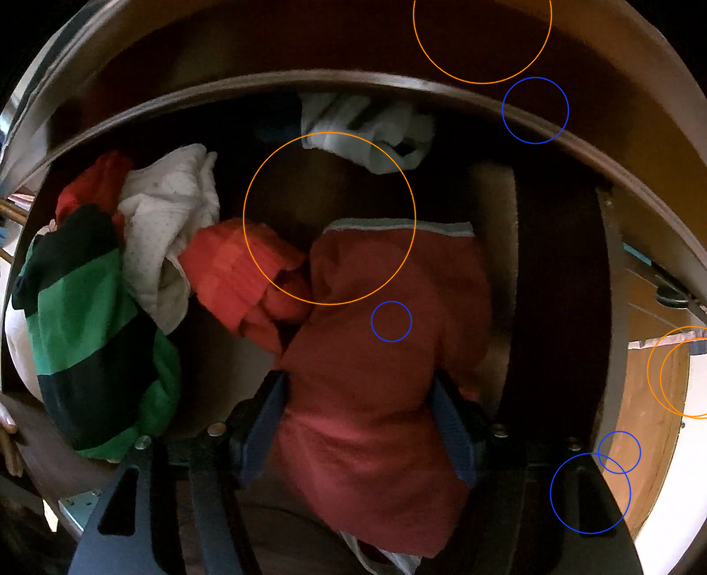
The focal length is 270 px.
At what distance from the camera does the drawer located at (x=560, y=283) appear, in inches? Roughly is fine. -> I'd say 4 inches.
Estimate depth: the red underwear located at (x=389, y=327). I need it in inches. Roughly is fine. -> Around 4 inches.
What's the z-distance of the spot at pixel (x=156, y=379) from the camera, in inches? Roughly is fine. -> It's roughly 4 inches from the lens.
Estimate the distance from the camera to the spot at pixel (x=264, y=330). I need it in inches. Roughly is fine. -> Maybe 5 inches.
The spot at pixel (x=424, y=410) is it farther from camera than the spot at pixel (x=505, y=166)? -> No
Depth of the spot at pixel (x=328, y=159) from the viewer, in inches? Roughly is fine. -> I'd estimate 6 inches.
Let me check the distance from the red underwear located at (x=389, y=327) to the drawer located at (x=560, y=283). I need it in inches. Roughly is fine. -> My estimate is 3 inches.
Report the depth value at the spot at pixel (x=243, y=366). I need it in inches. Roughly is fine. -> That's 5 inches.
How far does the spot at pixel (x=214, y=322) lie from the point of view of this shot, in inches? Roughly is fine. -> Somewhere near 6 inches.
